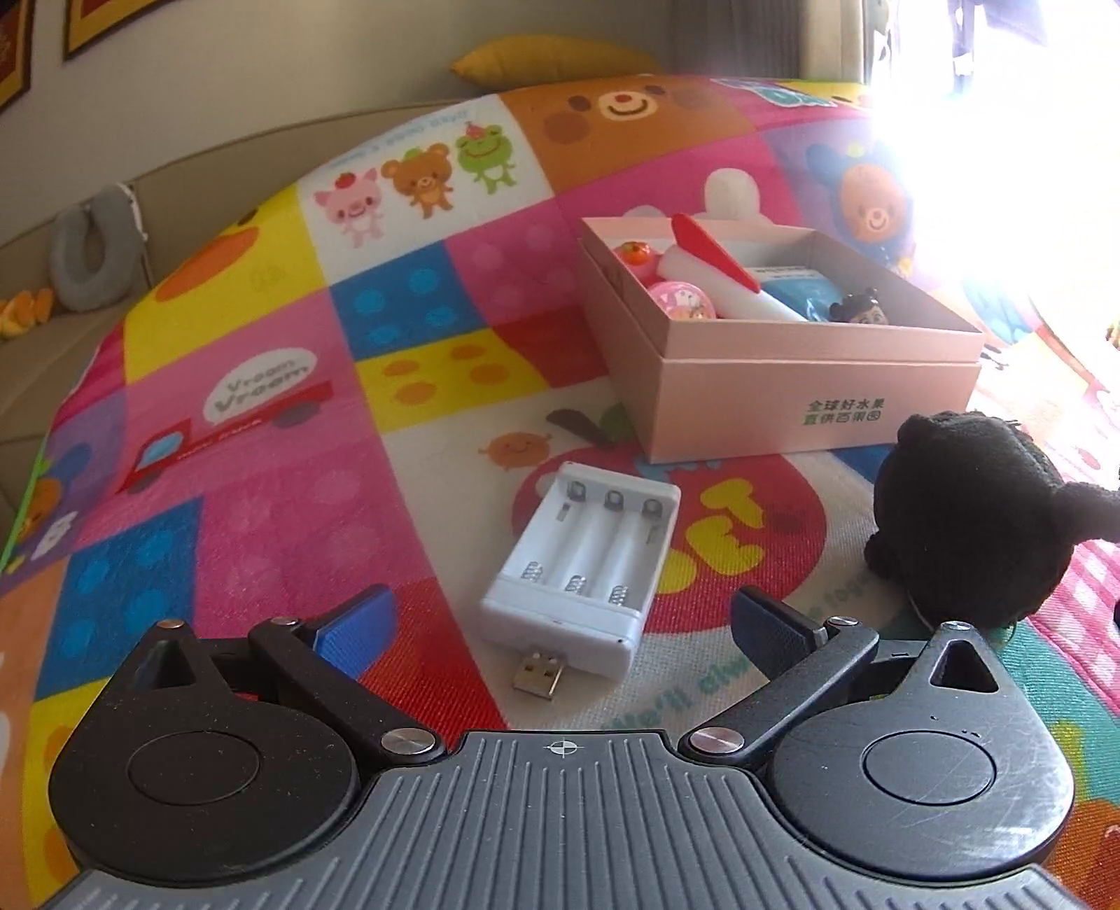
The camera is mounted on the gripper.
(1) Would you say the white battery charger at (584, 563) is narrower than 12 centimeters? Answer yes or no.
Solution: yes
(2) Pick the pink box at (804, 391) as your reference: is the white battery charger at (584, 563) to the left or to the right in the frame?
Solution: left
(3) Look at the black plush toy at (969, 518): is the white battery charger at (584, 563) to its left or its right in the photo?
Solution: left
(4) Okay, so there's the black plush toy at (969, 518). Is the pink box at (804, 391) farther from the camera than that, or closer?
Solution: farther
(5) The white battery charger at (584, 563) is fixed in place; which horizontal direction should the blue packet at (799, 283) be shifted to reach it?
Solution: left
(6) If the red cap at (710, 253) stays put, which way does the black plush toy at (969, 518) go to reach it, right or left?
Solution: left
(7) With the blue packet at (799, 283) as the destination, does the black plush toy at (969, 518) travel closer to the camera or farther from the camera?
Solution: farther
